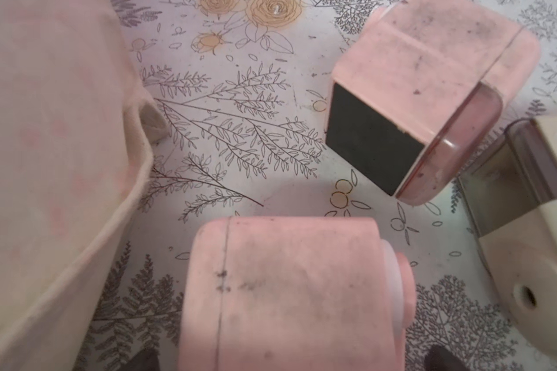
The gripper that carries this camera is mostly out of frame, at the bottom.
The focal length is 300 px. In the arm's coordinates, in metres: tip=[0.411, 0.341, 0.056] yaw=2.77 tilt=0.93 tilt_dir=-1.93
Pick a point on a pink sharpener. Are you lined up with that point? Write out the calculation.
Pink sharpener: pixel (294, 305)
Going straight down, the gripper lands at: (292, 368)
Offset right in the image ≈ 0.001 m
Offset up in the image ≈ 0.015 m
Image right, in the arm's axes = (cos(yaw), sin(yaw)) = (cos(2.77), sin(2.77)) = (-0.932, 0.363)
Image up, in the arm's axes = (-sin(yaw), cos(yaw)) = (-0.363, -0.932)
Move = offset right · image right + offset up · image up = 0.001 · (-0.932, 0.363) + 0.015 · (-0.363, -0.932) = (-0.006, -0.014) m
New position = tip + move = (0.411, 0.341) + (-0.006, -0.014) = (0.405, 0.327) m
Length of the move = √((-0.006)² + (-0.014)²) = 0.015 m
Lined up (within 0.02 m)? 0.015 < 0.02, so yes
